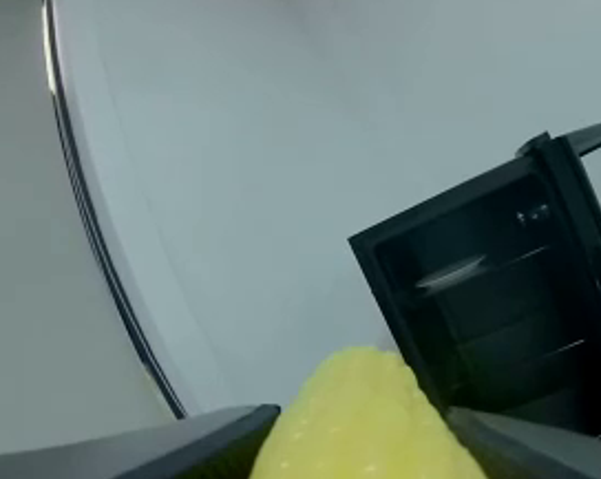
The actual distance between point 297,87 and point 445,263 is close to 96 cm.
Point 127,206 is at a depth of 82 cm.
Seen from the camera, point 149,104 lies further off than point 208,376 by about 17 cm.
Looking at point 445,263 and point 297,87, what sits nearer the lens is point 445,263.
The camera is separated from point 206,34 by 115 cm.
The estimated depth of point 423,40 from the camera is 112 cm.
